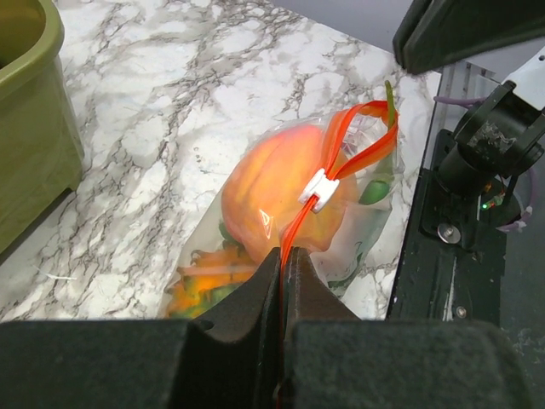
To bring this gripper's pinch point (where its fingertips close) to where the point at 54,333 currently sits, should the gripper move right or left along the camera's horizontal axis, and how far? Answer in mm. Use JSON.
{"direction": "left", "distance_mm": 26}

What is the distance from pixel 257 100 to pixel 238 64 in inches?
3.18

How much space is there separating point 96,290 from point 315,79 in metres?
0.415

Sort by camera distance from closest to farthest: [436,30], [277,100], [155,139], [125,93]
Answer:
1. [436,30]
2. [155,139]
3. [125,93]
4. [277,100]

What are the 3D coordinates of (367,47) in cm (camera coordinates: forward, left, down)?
(64.1, -16.8, -27.8)

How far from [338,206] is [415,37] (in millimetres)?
73

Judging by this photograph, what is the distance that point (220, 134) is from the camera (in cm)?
47.6

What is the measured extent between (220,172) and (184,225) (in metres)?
0.081

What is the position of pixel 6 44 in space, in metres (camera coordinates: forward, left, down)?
(0.366, 0.247, -0.149)

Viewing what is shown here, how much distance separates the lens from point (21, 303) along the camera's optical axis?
1.100 feet

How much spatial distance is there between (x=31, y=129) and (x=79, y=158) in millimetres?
92

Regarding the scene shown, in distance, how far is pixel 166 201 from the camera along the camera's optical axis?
0.411 metres

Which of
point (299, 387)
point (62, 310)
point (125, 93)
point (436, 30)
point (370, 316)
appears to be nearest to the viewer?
point (299, 387)

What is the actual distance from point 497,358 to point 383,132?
146mm

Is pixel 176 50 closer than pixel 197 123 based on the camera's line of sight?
No

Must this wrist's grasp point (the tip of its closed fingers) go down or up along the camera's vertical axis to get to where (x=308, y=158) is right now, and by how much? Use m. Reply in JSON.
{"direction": "up", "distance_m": 0.040}

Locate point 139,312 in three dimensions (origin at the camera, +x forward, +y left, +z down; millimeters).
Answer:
(343, 120, 98)

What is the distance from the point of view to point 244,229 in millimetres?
173

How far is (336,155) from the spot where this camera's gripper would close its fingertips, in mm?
46

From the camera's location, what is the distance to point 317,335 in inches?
1.28

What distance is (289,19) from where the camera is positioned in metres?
0.651

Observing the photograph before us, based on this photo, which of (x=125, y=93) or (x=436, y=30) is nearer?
(x=436, y=30)

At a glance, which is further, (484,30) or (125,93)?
(125,93)

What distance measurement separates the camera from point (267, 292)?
0.313 ft

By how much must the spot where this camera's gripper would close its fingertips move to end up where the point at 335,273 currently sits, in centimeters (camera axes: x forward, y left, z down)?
(1.9, -2.3, 1.2)

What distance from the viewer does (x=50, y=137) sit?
323 millimetres

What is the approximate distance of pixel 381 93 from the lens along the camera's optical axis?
57.6 centimetres
